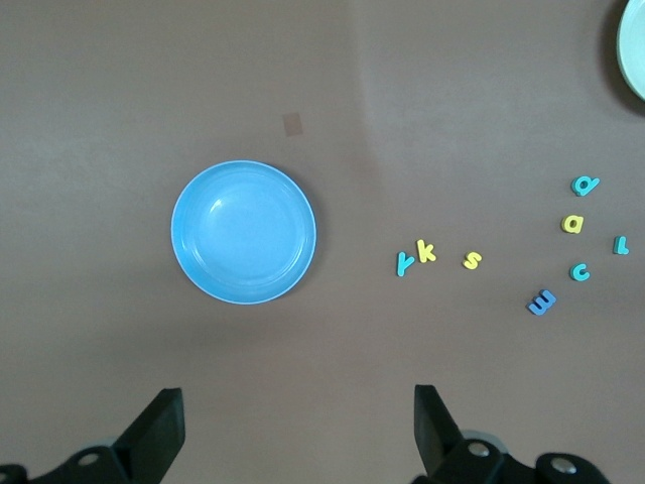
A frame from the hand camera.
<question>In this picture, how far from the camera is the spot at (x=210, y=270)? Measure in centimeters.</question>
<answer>55.8 cm.</answer>
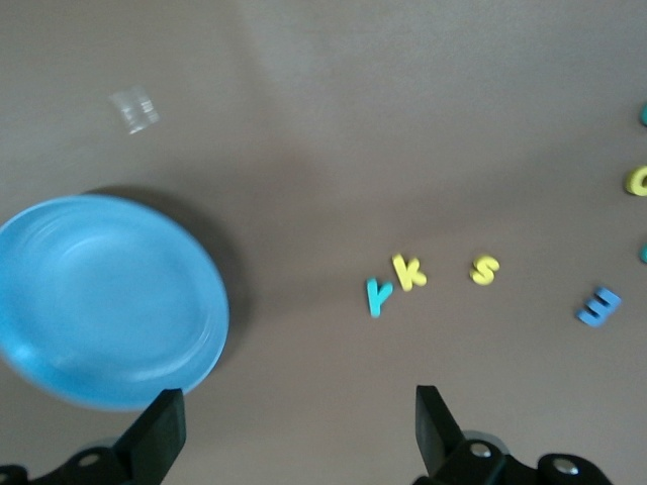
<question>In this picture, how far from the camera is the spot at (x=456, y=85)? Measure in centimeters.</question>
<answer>30.0 cm.</answer>
